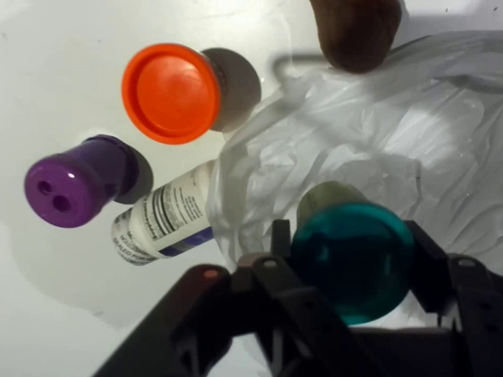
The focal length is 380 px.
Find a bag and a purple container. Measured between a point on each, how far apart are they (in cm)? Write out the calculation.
Bag: at (460, 132), depth ≈ 23.6 cm
Purple container: at (76, 179), depth ≈ 21.8 cm
Difference in the image plane ≈ 22.9 cm
Depth difference = 23.6 - 21.8 = 1.8 cm
Distance = sqrt(difference in the image plane^2 + depth difference^2) = sqrt(22.9^2 + 1.8^2) = 23.0 cm
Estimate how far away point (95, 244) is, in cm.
31.1
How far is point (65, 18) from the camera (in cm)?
24.4
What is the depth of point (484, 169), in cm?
24.0
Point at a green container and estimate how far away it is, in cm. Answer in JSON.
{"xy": [351, 255], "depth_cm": 14.5}
